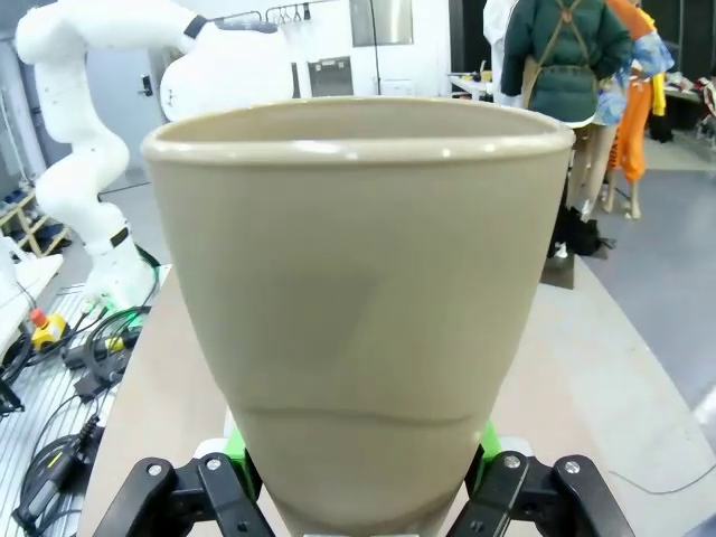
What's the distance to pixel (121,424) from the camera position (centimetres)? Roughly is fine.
44 cm
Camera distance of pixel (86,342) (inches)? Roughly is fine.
28 in
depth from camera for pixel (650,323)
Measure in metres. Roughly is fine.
1.62 m
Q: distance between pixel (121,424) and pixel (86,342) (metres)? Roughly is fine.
0.39 m
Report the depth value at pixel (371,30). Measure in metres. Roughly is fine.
3.22 m
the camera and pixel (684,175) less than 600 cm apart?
yes
